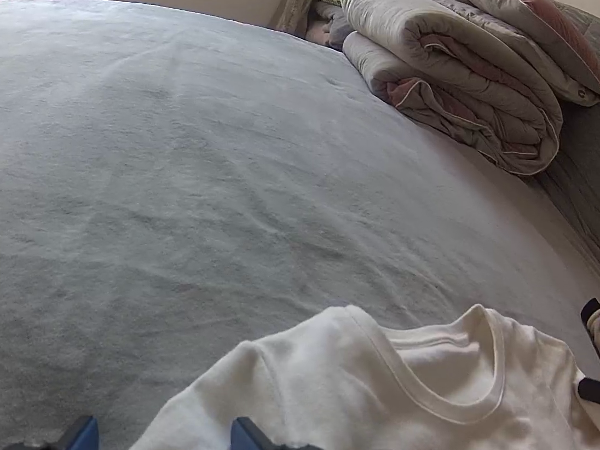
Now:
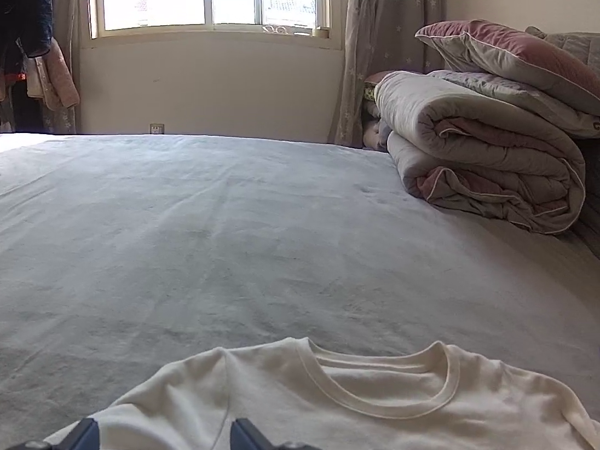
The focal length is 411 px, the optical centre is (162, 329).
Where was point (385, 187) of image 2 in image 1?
[351, 84]
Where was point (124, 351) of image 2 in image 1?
[76, 243]
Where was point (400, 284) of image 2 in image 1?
[399, 191]
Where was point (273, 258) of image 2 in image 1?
[254, 134]
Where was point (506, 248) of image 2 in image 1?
[481, 176]
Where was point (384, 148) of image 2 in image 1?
[336, 48]
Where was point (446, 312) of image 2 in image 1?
[451, 234]
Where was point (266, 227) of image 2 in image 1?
[236, 98]
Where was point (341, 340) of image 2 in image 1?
[359, 250]
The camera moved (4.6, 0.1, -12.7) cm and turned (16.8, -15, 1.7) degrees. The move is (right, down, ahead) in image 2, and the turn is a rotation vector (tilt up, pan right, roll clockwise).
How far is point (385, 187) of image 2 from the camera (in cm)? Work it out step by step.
Same point in image 1: (351, 84)
Lens distortion: too large to triangulate
Depth ≈ 79.0 cm
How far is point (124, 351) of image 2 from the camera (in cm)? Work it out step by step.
Same point in image 1: (76, 243)
Lens distortion: small
Without the rotation = (76, 243) rotated by (-16.8, 15, -1.7) degrees = (185, 367)
Disparity in x = 185 - 124 = 61 px
Pixels from centre = 185 - 162 = 23 px
Depth = (focal length * move right - pixels from centre * move ahead) / disparity = (411 * 4.6 - 23 * (-12.7)) / 61 = (1890.6 - (-292.1)) / 61 = 2182.7 / 61 = 35.8 cm
